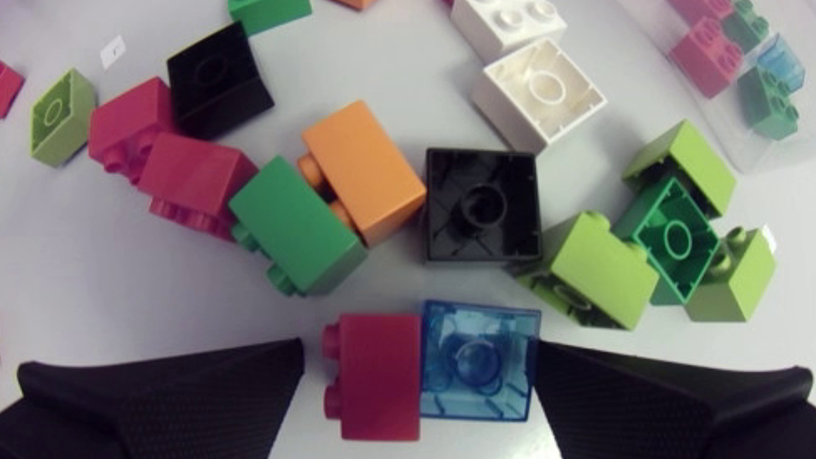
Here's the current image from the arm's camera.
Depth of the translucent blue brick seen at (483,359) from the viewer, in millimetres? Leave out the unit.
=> 95
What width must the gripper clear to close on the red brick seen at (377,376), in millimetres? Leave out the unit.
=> 21
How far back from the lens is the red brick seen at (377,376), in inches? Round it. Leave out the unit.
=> 3
